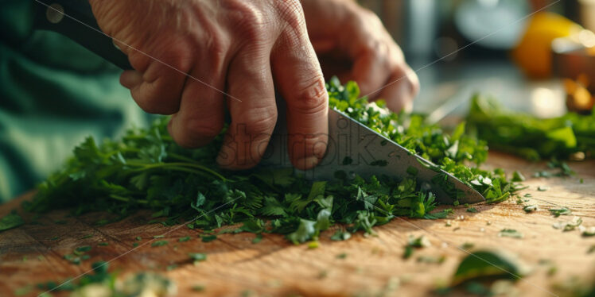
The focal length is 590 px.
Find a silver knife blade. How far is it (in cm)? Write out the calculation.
Pixel: (367, 159)
Edge pixels: (274, 133), (484, 198)
Span in pixels = sqrt((484 - 274)**2 + (198 - 133)**2) = 220 px
True span ~ 11.2 cm
Depth = focal length * true span / span in pixels = 590 * 11.2 / 220 = 30.0 cm
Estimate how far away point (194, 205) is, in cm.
28.9
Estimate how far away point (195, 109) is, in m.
0.28
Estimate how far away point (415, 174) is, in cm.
29.4
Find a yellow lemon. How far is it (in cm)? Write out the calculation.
Pixel: (542, 43)
Edge pixels: (523, 70), (559, 15)
Span in pixels = sqrt((559 - 523)**2 + (70 - 15)**2) = 66 px
True span ~ 7.2 cm
Depth = focal length * true span / span in pixels = 590 * 7.2 / 66 = 64.4 cm
